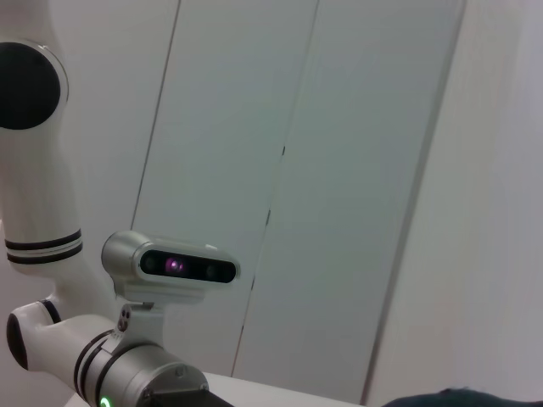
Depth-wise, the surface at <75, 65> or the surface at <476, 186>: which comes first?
The surface at <476, 186> is closest.

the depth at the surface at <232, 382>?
The camera is 2.2 feet from the surface at <232, 382>.

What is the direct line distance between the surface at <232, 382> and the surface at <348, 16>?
About 3.4 feet.

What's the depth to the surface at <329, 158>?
Looks like 4.6 feet.

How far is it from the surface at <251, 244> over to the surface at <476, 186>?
I'd say 2.1 feet.

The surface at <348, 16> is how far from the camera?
Roughly 4.5 feet from the viewpoint.

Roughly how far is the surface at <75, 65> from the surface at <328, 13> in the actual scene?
Around 2.3 feet.

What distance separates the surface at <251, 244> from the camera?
Roughly 4.8 feet.

